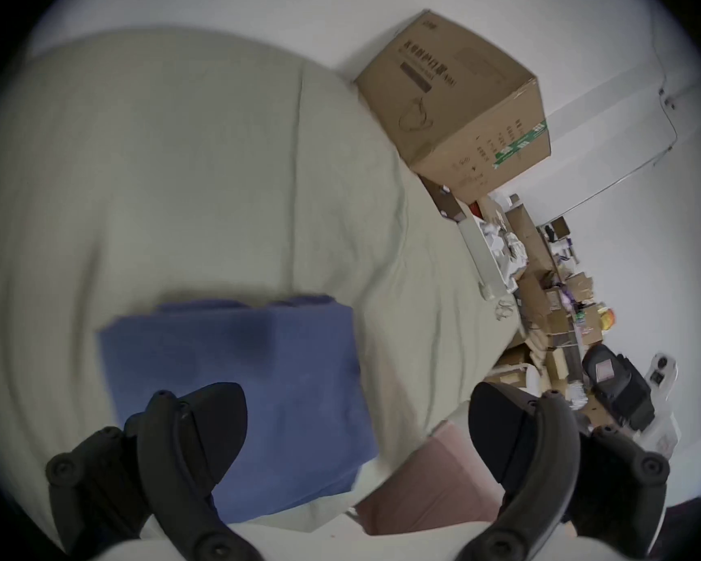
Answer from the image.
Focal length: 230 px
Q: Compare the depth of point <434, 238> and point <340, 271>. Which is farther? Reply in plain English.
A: Point <434, 238>.
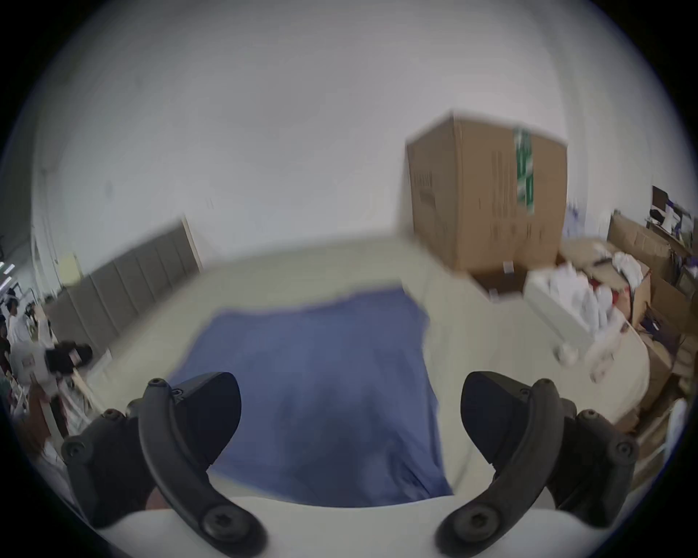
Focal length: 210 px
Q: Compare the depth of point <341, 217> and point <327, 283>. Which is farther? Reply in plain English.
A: Point <341, 217>.
